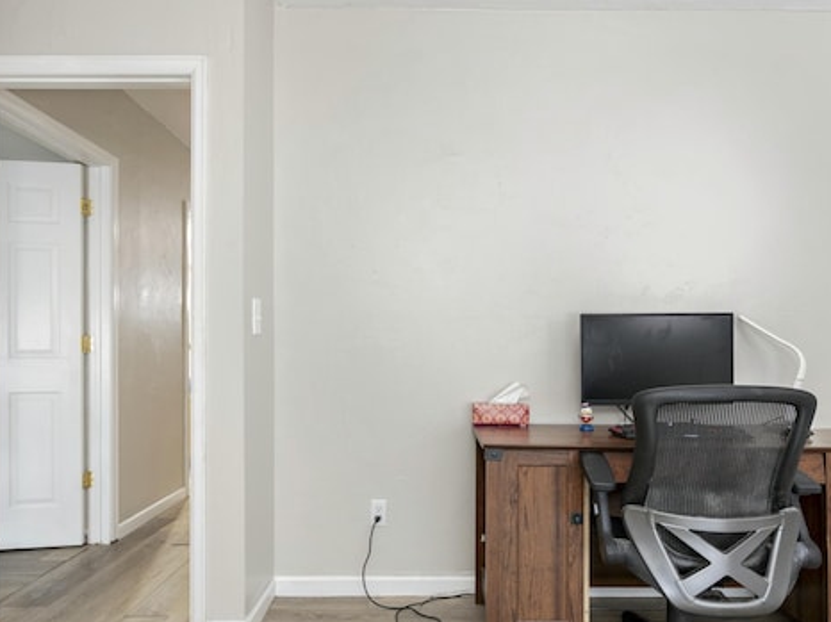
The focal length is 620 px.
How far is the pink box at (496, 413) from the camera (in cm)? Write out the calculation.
Opposite edges: (471, 414), (529, 414)
Actual size: about 23.9 cm
Apparent size = 529 - 471 = 58 px
Depth = focal length * actual size / apparent size = 620 * 23.9 / 58 = 255.5 cm
